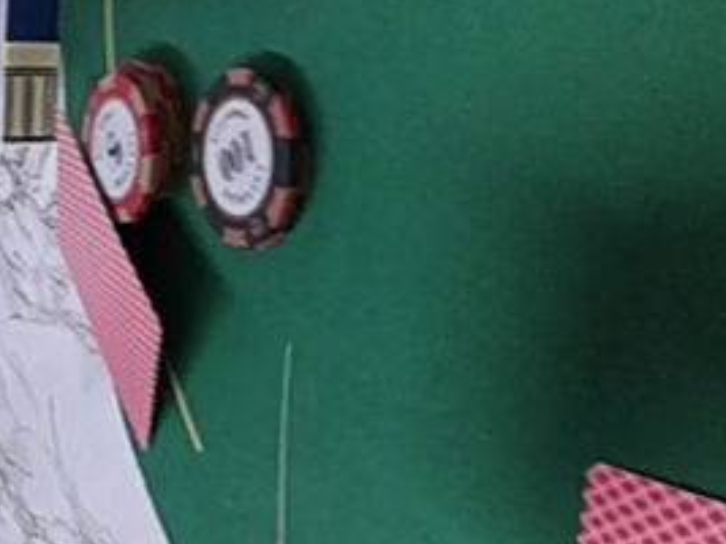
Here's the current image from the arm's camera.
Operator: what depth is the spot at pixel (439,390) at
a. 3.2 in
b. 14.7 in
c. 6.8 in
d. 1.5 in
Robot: c
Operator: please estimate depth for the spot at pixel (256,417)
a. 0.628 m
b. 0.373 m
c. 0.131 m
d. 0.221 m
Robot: d
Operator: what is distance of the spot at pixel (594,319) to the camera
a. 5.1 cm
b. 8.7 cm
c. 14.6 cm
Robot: c
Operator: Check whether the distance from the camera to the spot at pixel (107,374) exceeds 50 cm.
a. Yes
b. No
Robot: b
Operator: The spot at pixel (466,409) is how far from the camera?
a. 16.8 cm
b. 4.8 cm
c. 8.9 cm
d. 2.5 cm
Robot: a
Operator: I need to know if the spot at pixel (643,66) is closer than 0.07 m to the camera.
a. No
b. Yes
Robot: a
